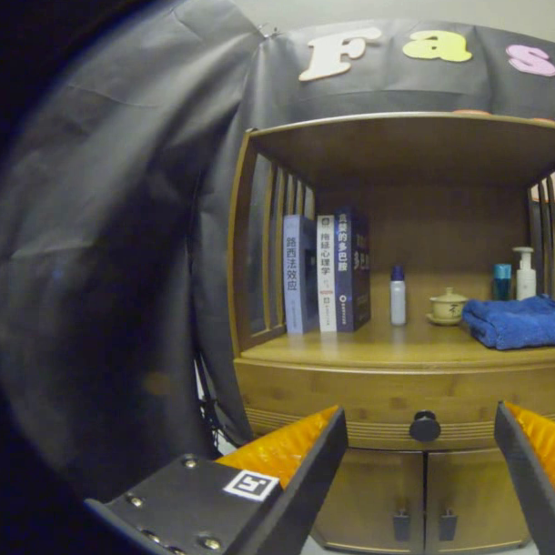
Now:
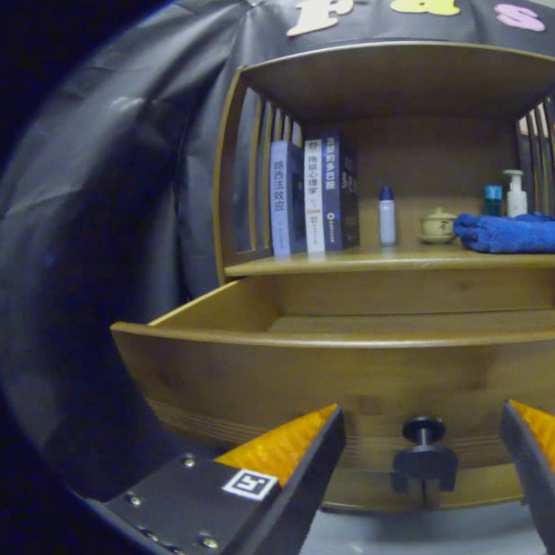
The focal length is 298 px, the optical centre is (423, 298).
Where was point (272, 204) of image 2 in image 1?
[285, 282]
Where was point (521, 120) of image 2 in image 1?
[533, 188]
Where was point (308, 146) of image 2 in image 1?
[321, 221]
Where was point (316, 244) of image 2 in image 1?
[328, 325]
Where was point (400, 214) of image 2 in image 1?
[411, 291]
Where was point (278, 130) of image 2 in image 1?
[291, 196]
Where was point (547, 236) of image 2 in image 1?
[552, 331]
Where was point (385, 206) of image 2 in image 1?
[396, 286]
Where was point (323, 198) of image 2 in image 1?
[335, 280]
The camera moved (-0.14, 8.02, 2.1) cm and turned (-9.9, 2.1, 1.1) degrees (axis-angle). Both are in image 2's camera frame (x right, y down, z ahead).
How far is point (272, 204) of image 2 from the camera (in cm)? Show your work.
Same point in image 1: (285, 282)
Lens distortion: too large to triangulate
Estimated depth ≈ 46.6 cm
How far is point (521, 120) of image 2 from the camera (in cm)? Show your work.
Same point in image 1: (533, 188)
Lens distortion: too large to triangulate
Estimated depth ≈ 59.0 cm
